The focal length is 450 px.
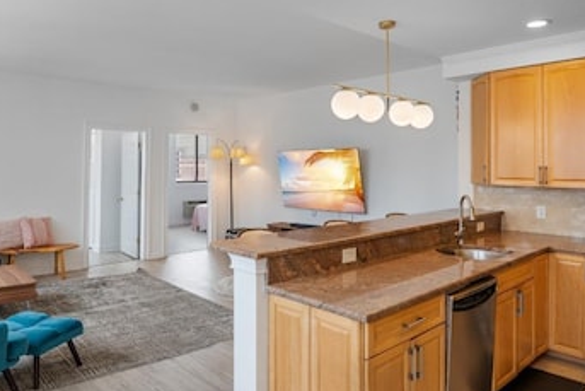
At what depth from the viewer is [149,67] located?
5.48 meters

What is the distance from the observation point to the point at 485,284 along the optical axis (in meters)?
2.63

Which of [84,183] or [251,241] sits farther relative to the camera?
[84,183]

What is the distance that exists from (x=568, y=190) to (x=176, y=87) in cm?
544

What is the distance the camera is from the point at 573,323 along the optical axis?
3352 millimetres

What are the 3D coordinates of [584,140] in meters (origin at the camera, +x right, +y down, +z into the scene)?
(2.26, -0.43, 3.52)

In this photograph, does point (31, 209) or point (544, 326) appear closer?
point (544, 326)

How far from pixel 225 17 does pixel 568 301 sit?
11.1ft

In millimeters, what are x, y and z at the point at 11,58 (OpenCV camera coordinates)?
(-3237, -1582, 5096)

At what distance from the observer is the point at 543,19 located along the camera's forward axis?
314 cm

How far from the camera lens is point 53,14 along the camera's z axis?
11.7 feet

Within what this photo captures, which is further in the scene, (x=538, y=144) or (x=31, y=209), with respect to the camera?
(x=31, y=209)

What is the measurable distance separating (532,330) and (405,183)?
2827 mm

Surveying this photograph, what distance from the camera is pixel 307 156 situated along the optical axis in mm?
6890

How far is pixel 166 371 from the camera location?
11.0ft

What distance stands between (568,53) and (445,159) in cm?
201

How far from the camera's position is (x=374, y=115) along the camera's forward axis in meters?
3.14

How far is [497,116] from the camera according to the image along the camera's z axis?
4.00 metres

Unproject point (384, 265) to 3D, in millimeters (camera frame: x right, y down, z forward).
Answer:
(569, 421, 2859)

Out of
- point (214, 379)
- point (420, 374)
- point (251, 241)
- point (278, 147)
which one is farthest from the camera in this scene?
point (278, 147)

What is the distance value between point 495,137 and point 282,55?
2375 mm

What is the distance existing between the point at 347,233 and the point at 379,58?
114 inches

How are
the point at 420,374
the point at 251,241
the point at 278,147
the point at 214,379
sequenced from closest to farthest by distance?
1. the point at 420,374
2. the point at 251,241
3. the point at 214,379
4. the point at 278,147
